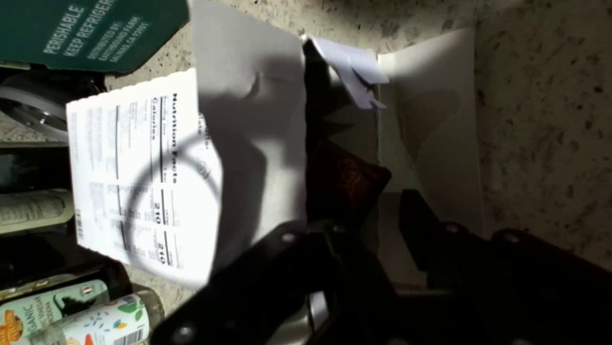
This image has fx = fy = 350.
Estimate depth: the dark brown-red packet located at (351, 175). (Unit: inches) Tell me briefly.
Looks like 6.6 inches.
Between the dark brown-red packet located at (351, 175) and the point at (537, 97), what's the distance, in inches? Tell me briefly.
Around 3.3 inches, point to point.
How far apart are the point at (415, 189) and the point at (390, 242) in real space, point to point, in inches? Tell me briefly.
1.2 inches
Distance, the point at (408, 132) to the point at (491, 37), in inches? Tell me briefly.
The distance is about 2.1 inches.
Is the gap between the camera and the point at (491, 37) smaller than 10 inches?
Yes.
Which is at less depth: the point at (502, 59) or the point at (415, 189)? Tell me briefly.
That's the point at (502, 59).
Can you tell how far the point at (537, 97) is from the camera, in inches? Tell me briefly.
5.6 inches, roughly.
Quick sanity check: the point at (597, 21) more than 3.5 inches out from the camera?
Yes.
